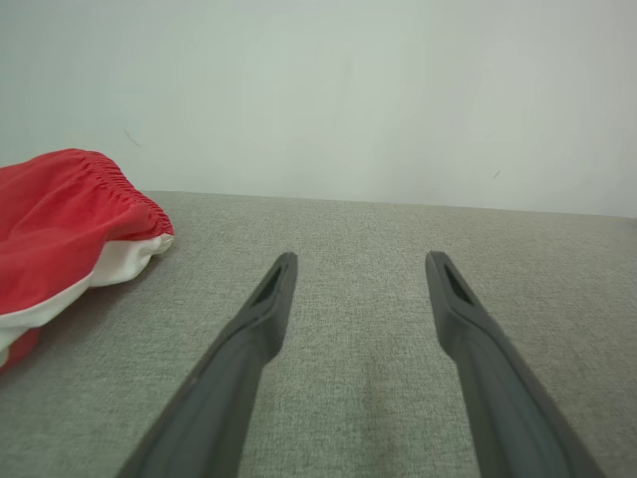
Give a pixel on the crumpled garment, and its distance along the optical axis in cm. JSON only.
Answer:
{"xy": [20, 233], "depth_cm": 18.8}

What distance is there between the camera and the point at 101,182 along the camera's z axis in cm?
22.1

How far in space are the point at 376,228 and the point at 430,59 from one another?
29.3cm

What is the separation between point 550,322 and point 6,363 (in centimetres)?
28.0

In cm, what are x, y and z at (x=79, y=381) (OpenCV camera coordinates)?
(-10.6, 6.3, 15.3)

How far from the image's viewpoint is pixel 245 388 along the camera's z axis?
0.073m

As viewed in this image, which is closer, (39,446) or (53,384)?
(39,446)

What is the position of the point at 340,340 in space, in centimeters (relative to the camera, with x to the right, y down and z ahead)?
(1.2, 5.3, 17.1)

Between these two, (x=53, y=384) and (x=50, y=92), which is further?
(x=50, y=92)

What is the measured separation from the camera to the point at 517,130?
1.511ft

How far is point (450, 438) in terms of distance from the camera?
12.8cm

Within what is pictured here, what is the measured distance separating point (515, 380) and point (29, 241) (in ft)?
0.685

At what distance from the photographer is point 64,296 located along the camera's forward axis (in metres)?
0.153

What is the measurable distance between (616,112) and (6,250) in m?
0.699

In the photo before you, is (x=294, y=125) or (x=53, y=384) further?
(x=294, y=125)

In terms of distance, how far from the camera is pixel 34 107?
468mm

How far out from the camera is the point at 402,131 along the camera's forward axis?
1.532 ft

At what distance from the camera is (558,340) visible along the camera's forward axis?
0.169 meters
